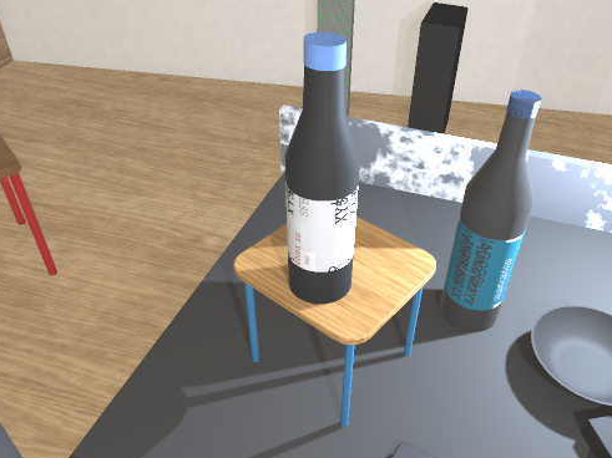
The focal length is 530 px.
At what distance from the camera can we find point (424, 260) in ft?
1.749

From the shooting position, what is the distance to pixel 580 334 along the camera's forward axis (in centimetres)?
62.9

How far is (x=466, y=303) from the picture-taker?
62.3cm

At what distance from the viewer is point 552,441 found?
1.732 feet

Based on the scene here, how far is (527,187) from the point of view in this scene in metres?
0.535

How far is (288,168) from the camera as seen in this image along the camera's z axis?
1.372 ft

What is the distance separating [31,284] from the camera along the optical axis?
2039 millimetres

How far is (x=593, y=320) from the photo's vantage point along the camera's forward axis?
2.060 feet

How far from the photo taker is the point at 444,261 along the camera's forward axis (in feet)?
2.478
